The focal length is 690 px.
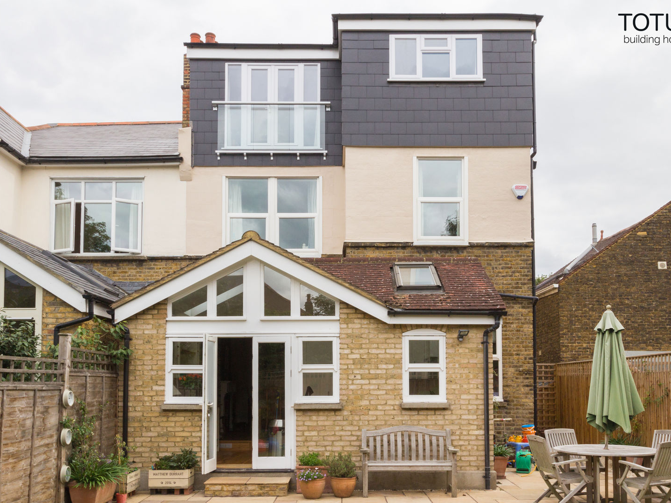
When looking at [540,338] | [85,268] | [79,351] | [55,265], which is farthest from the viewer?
[540,338]

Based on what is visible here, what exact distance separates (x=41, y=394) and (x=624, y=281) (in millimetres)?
16829

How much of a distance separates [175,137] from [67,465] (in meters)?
9.31

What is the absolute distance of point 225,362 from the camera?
15.0 metres

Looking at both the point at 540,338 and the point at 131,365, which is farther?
the point at 540,338

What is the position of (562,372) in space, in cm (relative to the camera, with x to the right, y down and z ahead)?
(548, 294, 1664)

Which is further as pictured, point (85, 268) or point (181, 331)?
point (85, 268)

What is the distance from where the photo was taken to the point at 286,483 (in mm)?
10990

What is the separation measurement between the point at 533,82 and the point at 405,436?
837 cm

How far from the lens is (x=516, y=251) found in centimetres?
1453

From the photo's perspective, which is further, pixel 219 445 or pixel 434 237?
pixel 434 237

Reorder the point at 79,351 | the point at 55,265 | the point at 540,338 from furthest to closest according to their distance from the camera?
the point at 540,338
the point at 55,265
the point at 79,351

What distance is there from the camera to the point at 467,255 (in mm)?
14547

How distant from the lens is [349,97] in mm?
14845

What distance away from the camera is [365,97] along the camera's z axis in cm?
1485

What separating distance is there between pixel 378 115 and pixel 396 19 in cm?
213

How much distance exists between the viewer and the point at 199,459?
11213 millimetres

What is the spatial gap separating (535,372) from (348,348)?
16.1ft

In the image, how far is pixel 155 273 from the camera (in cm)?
1514

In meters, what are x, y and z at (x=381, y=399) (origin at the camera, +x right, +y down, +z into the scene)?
(0.77, 2.49, 11.56)

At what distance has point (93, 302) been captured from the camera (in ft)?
35.7

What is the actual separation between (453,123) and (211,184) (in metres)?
5.50

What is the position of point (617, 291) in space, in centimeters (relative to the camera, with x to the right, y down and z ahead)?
(825, 117, 2015)
